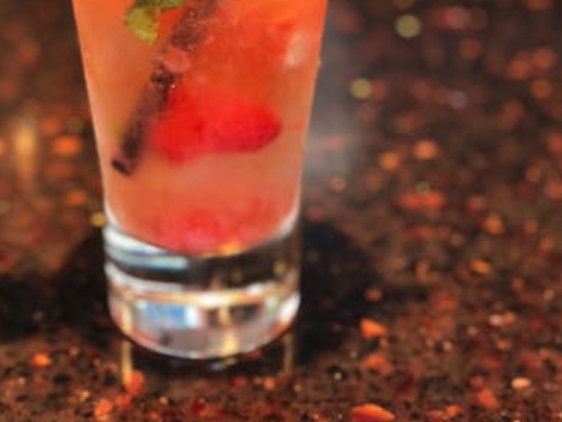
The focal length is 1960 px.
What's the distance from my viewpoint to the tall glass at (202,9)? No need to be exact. 47cm
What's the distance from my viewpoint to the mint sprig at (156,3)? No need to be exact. 47cm
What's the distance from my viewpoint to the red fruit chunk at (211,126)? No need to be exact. 49cm
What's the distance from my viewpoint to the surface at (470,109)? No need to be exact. 61cm
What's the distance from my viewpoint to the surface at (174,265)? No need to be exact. 50cm
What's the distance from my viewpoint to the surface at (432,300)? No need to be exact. 52cm
